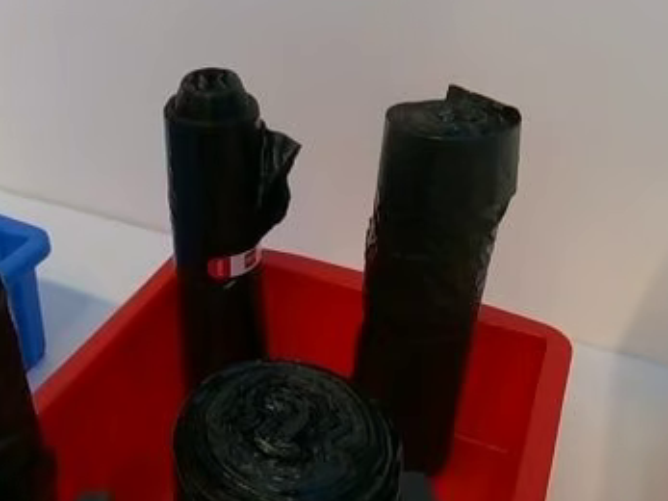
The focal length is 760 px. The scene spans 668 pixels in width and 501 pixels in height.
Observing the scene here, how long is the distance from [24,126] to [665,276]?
1.306 ft

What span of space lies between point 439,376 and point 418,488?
155 millimetres

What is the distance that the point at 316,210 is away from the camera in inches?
17.82

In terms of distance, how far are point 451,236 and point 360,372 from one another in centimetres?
8.1

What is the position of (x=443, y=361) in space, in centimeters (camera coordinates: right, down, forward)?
(4.2, 4.3, 30.2)

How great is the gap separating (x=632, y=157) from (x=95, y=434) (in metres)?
0.277

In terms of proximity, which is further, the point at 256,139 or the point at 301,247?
the point at 301,247

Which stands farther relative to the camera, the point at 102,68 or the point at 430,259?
the point at 102,68

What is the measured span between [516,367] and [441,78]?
0.149m

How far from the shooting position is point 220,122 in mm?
281

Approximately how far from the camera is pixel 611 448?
0.371 meters

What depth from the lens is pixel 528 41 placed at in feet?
1.204

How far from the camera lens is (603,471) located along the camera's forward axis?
0.359 m

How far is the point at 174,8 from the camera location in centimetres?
41.5

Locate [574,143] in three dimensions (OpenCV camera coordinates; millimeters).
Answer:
(115, -52, 385)

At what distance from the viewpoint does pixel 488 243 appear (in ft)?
0.921

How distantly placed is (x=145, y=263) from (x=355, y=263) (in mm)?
131

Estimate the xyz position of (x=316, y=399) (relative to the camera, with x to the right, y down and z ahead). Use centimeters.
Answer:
(-0.3, 2.8, 14.2)

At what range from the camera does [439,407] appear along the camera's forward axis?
315mm

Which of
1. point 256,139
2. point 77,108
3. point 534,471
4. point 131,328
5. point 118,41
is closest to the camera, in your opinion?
point 534,471

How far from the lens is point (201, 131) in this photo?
0.923ft

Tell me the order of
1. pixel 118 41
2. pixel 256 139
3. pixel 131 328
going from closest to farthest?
pixel 256 139 < pixel 131 328 < pixel 118 41

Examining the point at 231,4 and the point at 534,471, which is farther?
the point at 231,4
